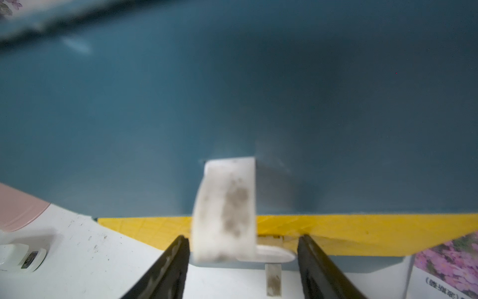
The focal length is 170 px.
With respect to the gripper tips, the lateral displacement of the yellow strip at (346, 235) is 5.4 centimetres to the right.
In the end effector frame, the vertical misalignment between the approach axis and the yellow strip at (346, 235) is 1.2 centimetres up.
